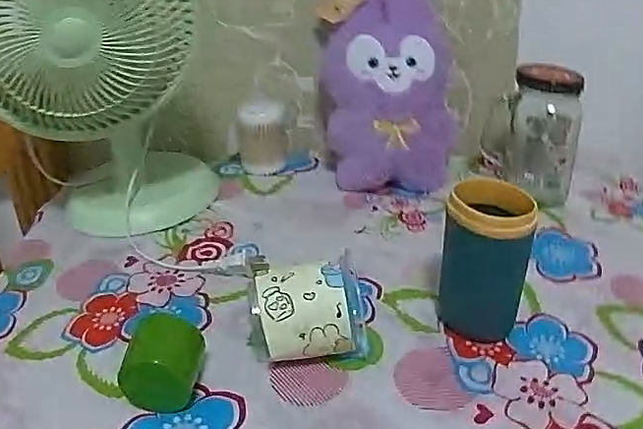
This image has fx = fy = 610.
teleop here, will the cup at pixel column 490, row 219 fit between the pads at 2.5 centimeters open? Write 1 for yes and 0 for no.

0

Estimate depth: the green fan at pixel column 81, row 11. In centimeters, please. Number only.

41.5

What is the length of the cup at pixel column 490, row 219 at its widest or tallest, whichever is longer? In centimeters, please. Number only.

11.8

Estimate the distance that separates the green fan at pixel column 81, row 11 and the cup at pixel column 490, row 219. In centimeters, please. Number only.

35.5

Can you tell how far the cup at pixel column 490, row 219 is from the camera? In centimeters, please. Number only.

38.6

